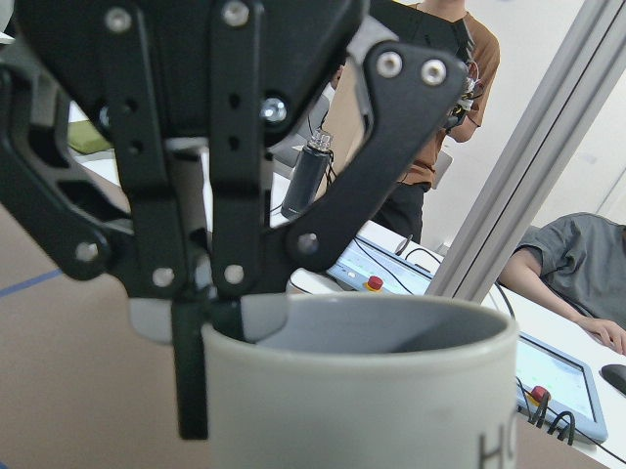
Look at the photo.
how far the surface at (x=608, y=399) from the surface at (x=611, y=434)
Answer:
It comes to 123 millimetres.
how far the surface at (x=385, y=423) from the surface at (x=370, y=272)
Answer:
It comes to 867 millimetres.
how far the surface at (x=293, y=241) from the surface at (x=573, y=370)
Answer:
It comes to 958 millimetres.
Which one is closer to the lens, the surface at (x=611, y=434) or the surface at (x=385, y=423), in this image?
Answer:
The nearer one is the surface at (x=385, y=423).
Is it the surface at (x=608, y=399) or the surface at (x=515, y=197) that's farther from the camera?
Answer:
The surface at (x=608, y=399) is deeper.
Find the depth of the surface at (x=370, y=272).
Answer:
Close to 951 millimetres.
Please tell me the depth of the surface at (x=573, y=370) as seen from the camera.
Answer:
Roughly 877 millimetres from the viewpoint.
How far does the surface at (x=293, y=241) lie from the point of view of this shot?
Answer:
110 millimetres, roughly.
